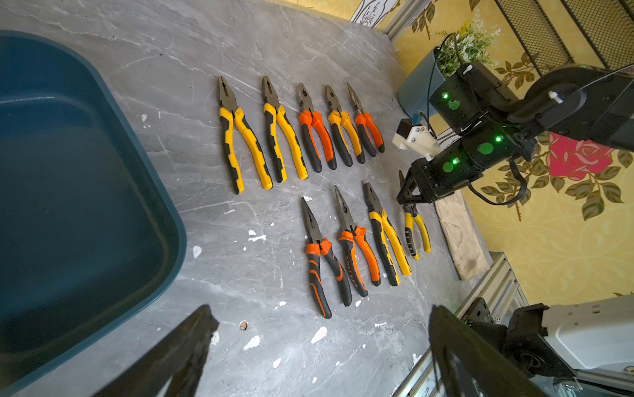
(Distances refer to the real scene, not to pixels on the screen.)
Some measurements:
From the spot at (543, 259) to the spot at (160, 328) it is 32.3 inches.
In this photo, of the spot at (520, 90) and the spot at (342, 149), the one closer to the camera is the spot at (342, 149).
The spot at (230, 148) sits 11.9 inches from the camera.
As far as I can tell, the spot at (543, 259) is 22.5 inches from the camera.
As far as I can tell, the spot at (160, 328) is 8.7 inches from the camera.
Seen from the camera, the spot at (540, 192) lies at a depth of 21.8 inches.
